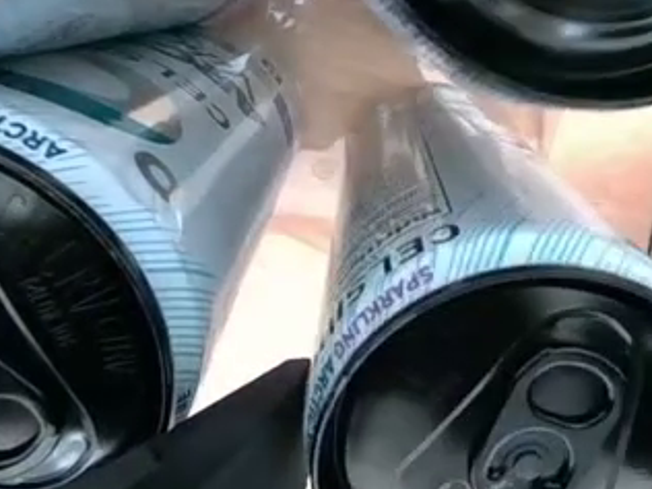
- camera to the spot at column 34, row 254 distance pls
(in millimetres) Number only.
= 82
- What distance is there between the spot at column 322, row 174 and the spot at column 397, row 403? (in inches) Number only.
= 6.3
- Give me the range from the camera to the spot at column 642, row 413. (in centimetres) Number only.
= 7.6
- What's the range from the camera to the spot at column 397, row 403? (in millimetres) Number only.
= 77
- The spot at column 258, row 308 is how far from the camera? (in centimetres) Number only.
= 25.5
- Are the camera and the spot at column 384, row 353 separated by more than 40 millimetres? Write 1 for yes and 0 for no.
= 1
